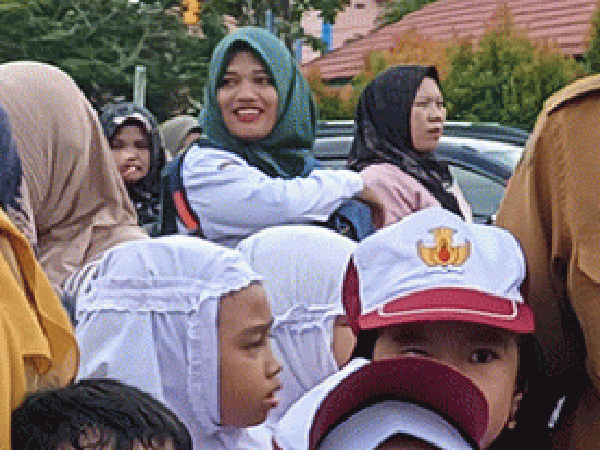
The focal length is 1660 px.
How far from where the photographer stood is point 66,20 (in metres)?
20.2

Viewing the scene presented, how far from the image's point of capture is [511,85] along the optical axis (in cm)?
1386

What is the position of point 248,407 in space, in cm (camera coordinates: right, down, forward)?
(-11, 40, 362)

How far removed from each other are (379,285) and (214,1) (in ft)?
68.6

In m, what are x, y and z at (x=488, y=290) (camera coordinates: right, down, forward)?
(0.35, 0.12, 3.07)

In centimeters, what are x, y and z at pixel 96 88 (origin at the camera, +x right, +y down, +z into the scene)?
(-247, -167, 2011)

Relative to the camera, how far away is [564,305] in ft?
10.7

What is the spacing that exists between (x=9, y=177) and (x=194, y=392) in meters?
0.83

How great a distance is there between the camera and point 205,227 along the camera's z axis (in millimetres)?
6086

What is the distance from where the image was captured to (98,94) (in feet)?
66.5

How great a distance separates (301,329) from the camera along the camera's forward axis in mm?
4367

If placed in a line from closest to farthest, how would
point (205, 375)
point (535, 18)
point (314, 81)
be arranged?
1. point (205, 375)
2. point (314, 81)
3. point (535, 18)

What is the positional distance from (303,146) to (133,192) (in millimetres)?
1862

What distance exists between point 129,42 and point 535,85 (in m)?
8.10

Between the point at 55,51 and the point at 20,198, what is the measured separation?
1611cm

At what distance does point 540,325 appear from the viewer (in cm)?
329

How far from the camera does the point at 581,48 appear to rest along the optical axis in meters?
19.9

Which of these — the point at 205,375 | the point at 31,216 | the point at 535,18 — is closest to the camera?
the point at 205,375

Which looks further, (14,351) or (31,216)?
(31,216)

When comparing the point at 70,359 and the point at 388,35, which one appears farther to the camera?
the point at 388,35

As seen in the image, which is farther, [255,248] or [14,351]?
[255,248]

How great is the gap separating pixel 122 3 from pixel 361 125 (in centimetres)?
1429

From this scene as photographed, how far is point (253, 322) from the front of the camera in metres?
3.72
